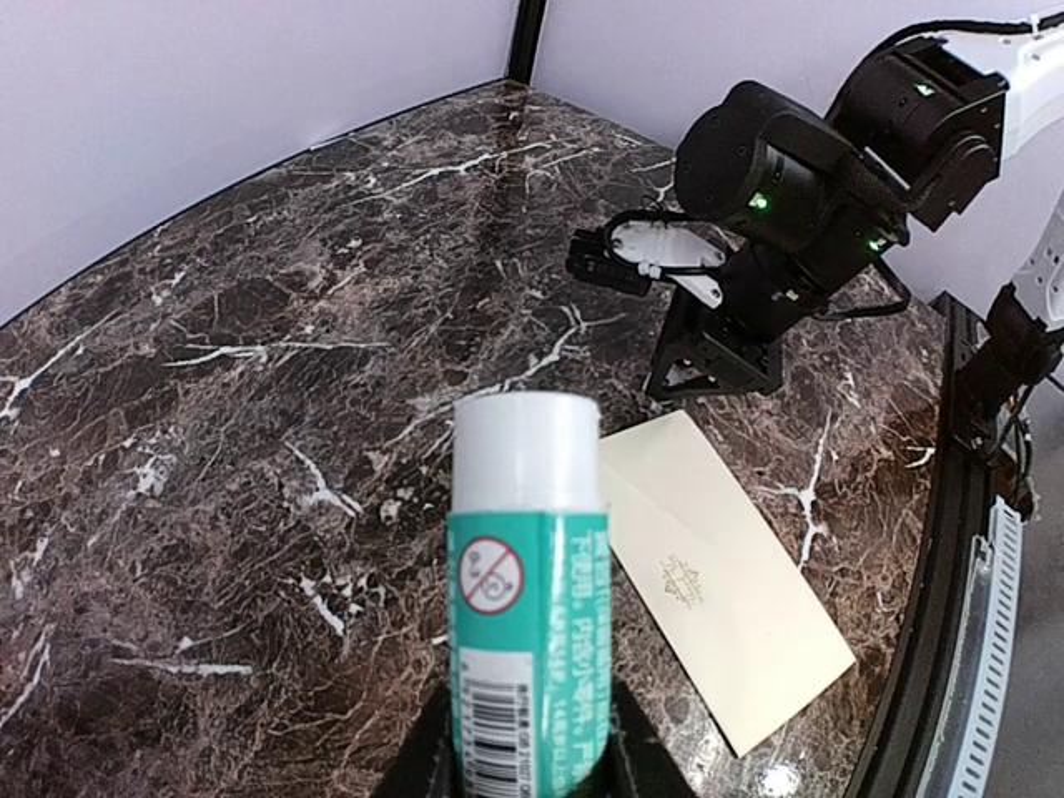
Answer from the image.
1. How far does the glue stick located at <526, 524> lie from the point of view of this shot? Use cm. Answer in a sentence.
The z-distance from the camera to the glue stick located at <526, 524> is 7.1 centimeters.
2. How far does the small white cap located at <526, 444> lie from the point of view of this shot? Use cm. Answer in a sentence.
The z-distance from the camera to the small white cap located at <526, 444> is 7.4 centimeters.
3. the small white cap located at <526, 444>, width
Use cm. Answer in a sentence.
Side to side, the width of the small white cap located at <526, 444> is about 2.0 centimeters.
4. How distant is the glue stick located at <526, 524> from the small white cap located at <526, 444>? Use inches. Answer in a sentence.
Measured point to point, the small white cap located at <526, 444> and the glue stick located at <526, 524> are 0.4 inches apart.
